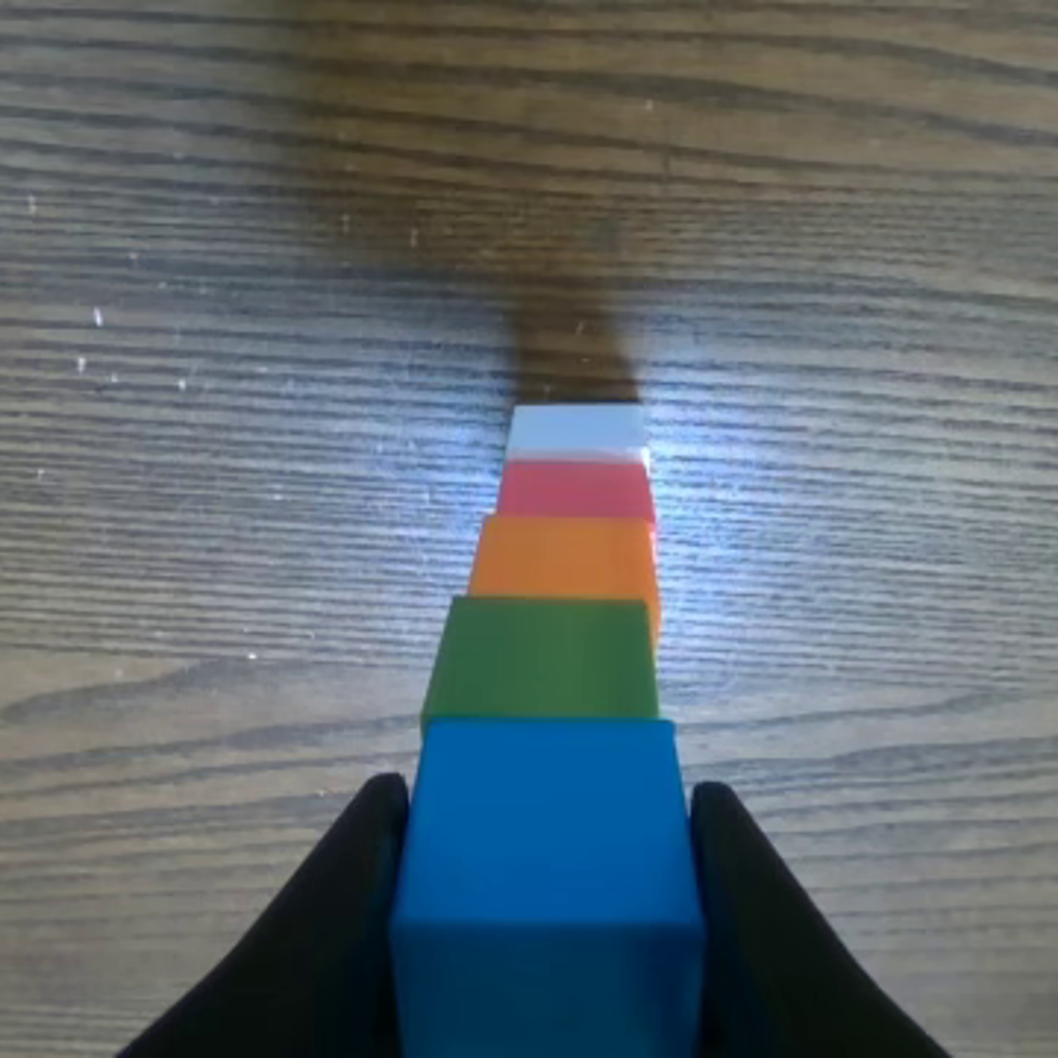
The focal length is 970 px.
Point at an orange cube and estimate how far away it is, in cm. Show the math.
Position in the image: (545, 556)
Endpoints: (480, 538), (657, 583)
Size in pixels = √((657 - 480)² + (583 - 538)²) = 183 px
Real size ≈ 2.7 cm
Depth = focal length × real size / size in pixels = 970 × 2.7 / 183 = 14.3 cm
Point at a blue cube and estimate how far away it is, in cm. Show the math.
Position in the image: (545, 906)
Endpoints: (398, 887), (695, 887)
Size in pixels = 695 - 398 = 297 px
Real size ≈ 2.5 cm
Depth = focal length × real size / size in pixels = 970 × 2.5 / 297 = 8.2 cm
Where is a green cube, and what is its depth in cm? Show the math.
Position in the image: (545, 659)
Endpoints: (437, 661), (652, 655)
Size in pixels = √((652 - 437)² + (661 - 655)²) = 215 px
Real size ≈ 2.5 cm
Depth = focal length × real size / size in pixels = 970 × 2.5 / 215 = 11.3 cm
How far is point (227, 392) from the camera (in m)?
0.20
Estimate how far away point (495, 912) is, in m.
0.08
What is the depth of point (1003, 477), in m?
0.20
